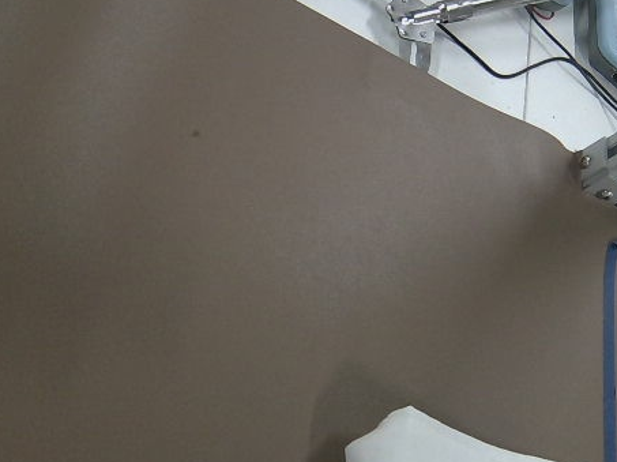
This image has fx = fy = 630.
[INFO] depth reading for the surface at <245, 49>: 35.0 cm
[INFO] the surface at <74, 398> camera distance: 24.7 cm
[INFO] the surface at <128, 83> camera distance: 31.1 cm
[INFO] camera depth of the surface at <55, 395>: 24.5 cm
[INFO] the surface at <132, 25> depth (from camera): 32.5 cm
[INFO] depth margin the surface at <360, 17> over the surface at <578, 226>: 14.6 cm
